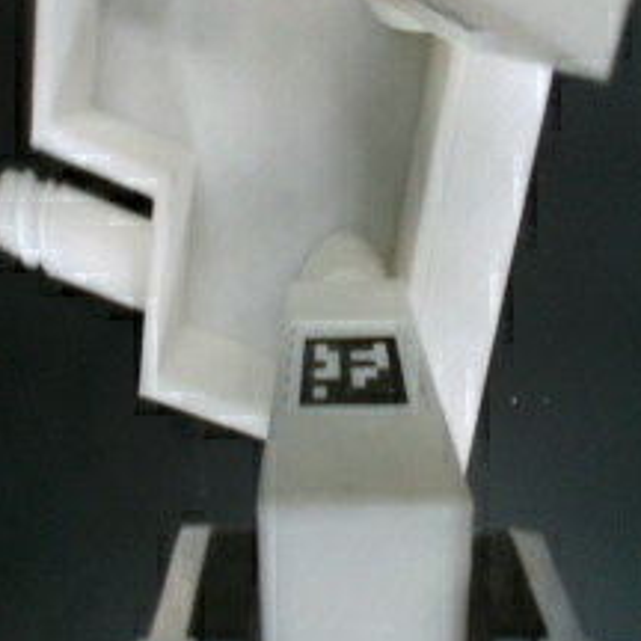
Operator: What distance separates the round peg at pixel (57, 218) from the camera?
Robot: 133mm
Operator: what depth is the spot at pixel (393, 577) at
Robot: 65mm
Operator: What depth does the camera see the spot at pixel (262, 206) at?
Robot: 147mm
Operator: The spot at pixel (532, 301) is how far from the camera?
Robot: 156mm
Operator: What distance separates the spot at pixel (467, 503) from the round peg at pixel (57, 218)?
Robot: 120mm
